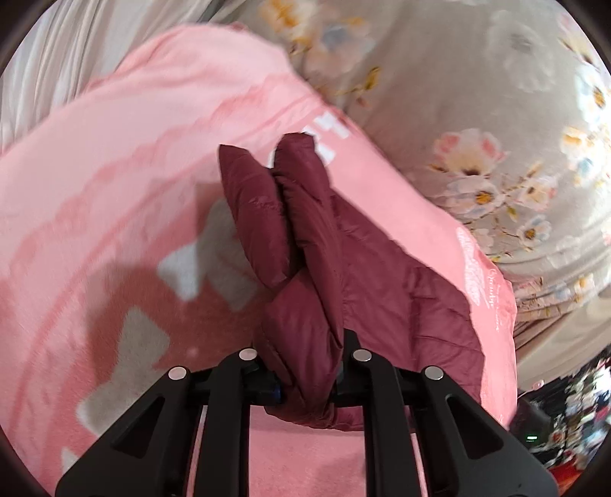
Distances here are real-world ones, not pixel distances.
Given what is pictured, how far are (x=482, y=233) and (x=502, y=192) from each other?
217 millimetres

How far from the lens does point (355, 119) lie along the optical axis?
55.9 centimetres

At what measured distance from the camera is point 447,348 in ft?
0.917

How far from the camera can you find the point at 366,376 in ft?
0.231

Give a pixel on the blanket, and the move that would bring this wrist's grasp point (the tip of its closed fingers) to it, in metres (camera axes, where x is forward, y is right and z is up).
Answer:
(114, 190), offset (0.047, -0.196, 0.095)

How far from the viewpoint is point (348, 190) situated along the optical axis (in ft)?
1.406

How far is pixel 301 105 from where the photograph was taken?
17.81 inches

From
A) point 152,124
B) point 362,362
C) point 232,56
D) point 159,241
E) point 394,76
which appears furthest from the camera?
point 394,76

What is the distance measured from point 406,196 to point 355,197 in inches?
7.70

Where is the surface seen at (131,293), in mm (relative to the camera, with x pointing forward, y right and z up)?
(152, -142, -36)

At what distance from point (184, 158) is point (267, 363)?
27.0cm

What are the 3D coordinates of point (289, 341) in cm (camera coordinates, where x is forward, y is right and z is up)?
(7.7, -0.5, -3.2)

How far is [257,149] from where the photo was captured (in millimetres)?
337

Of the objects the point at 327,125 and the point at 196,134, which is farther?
the point at 327,125

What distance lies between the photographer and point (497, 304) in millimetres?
682

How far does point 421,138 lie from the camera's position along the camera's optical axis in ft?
1.650

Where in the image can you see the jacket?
[305,237]

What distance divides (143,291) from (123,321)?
32mm

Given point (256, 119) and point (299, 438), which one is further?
point (256, 119)
